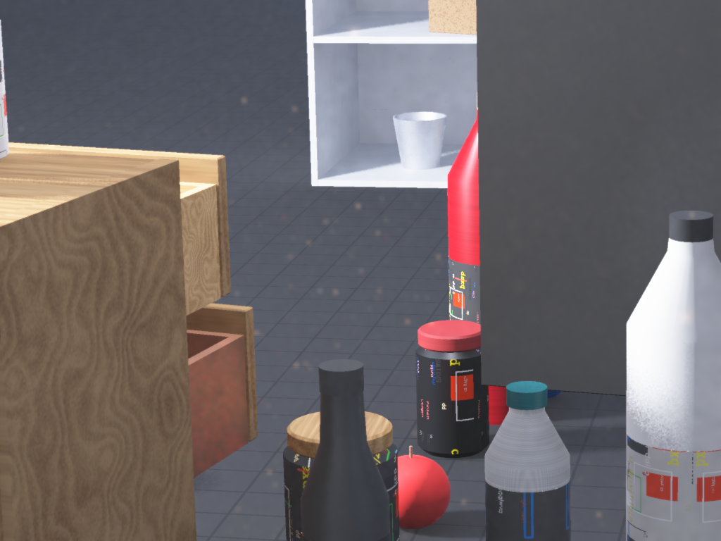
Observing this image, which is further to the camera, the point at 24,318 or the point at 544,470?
the point at 544,470

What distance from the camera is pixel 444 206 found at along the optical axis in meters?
3.047

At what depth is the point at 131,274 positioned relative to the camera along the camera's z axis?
54.87 inches

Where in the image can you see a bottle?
[527,472]

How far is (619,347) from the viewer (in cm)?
168.8

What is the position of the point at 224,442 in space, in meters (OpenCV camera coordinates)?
(-0.098, 0.124, 1.582)

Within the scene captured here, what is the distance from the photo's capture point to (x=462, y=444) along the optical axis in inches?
77.86

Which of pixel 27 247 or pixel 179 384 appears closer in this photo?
pixel 27 247

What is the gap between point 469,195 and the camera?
6.669 ft

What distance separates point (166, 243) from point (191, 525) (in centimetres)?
20.1

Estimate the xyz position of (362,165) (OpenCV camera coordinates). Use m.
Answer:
(0.003, -0.157, 3.299)

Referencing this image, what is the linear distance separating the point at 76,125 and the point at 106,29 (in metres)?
1.298

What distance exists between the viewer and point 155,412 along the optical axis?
56.55 inches

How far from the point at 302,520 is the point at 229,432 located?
0.443ft

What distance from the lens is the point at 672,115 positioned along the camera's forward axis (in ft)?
5.355

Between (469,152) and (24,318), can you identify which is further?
(469,152)

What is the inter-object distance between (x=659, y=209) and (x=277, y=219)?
1.381 metres

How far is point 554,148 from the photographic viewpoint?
65.70 inches
